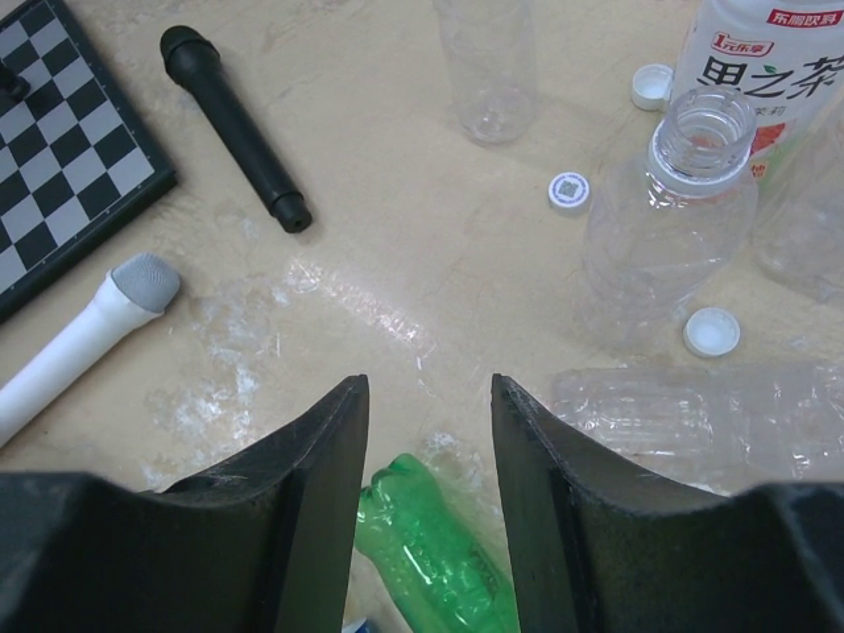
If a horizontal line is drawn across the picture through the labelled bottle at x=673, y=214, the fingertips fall below it.
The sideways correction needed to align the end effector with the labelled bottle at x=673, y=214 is 0.090 meters right.
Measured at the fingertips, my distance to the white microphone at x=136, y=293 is 0.334 meters.
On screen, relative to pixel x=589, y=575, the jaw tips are higher.
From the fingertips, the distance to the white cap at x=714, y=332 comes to 0.257 meters.
